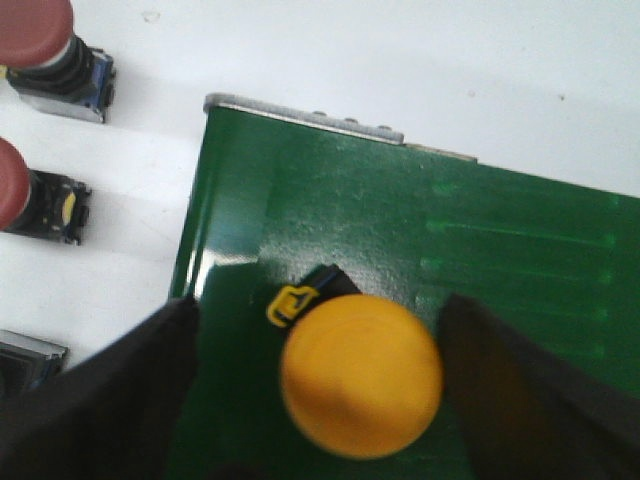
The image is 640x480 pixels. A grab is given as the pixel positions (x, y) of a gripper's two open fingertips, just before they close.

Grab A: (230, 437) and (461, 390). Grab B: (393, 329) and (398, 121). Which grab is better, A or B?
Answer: A

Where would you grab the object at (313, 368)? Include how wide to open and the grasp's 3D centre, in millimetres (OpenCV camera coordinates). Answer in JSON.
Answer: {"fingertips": [[270, 434], [414, 283]], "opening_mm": 66, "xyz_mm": [8, 45, 159]}

